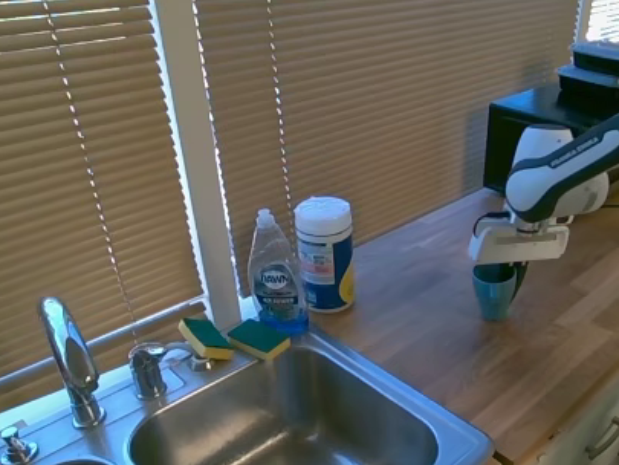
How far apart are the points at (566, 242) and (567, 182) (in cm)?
29.5
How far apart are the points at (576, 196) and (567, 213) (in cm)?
3.2
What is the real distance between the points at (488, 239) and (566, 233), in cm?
16.6
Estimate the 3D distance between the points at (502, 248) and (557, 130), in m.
0.23
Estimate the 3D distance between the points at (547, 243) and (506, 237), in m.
0.10
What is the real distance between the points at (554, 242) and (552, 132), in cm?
22.8
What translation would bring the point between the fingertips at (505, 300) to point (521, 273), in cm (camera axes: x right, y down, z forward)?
2.4, -5.4, -3.5
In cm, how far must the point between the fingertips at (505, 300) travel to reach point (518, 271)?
7.1
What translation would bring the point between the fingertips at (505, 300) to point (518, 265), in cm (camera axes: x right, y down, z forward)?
1.6, -6.8, -4.7
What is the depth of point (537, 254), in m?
1.14
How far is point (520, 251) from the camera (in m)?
1.12
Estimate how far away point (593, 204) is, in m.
0.98
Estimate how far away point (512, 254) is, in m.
1.12
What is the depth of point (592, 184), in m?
0.96
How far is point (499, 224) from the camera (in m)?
1.09
